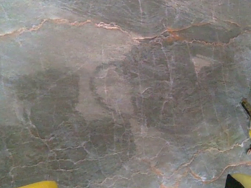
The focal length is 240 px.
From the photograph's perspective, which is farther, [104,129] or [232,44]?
[232,44]

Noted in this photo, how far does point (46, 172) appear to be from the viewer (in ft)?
0.435

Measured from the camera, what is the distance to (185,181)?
0.159 meters

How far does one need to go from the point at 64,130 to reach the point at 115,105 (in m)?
0.033

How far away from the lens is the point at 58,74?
0.134 metres

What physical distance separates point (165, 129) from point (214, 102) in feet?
0.138

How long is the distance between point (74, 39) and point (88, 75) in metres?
0.022

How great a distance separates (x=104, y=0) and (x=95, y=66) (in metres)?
0.039

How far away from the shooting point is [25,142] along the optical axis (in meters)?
0.129

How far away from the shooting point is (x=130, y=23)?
0.145m

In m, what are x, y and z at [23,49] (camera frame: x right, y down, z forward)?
(-0.054, -0.024, 0.128)

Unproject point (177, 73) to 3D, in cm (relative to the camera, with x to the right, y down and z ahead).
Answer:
(3.5, -1.4, 15.5)

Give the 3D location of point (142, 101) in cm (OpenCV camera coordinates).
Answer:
(1.1, 0.5, 14.9)

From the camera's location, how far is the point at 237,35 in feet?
0.556

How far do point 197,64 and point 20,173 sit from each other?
0.417 feet

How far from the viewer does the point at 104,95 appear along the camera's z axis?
141mm

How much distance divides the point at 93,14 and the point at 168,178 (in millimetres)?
114

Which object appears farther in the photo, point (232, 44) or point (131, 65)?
point (232, 44)

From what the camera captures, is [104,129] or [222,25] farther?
[222,25]

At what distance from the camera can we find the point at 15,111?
0.128 metres

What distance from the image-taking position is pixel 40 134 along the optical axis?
5.18 inches
